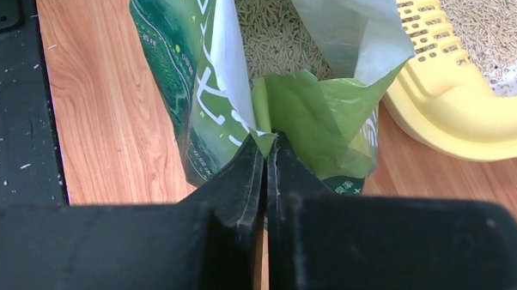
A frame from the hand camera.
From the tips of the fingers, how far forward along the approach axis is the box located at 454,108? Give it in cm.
About 6.8 cm.

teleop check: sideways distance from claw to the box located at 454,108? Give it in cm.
Right: 13.1 cm.

